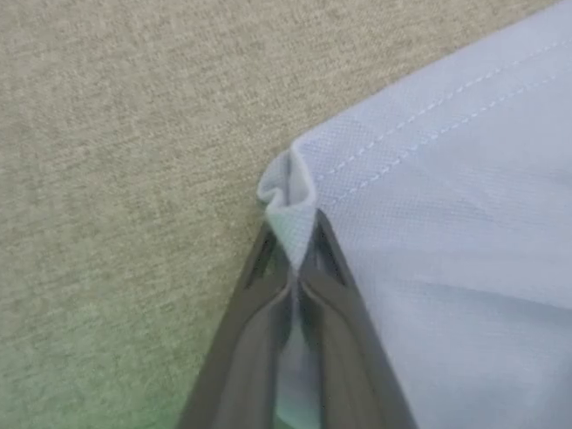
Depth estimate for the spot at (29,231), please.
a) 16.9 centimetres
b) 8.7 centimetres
b) 8.7 centimetres
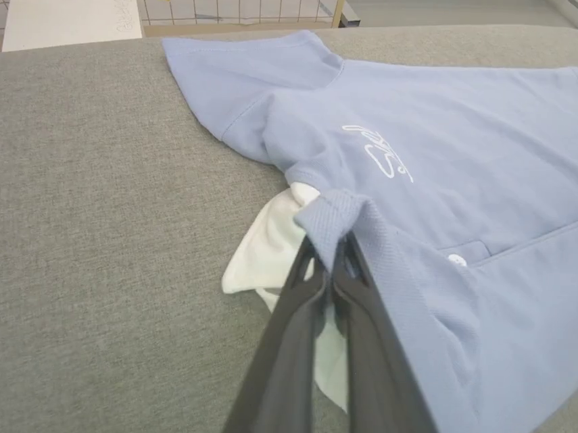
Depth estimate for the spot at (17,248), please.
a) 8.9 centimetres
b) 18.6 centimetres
b) 18.6 centimetres
